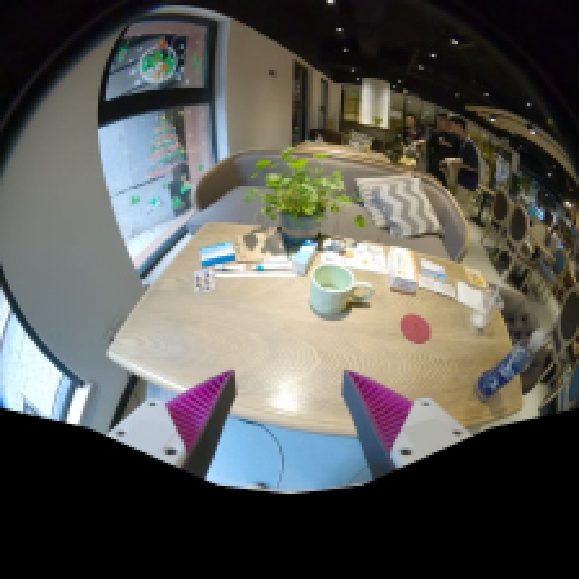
Would the mug @ (332, 295) go between two walls 20 cm apart?
Yep
distance from camera to the potted green plant @ (303, 197), in centimetres?
59.1
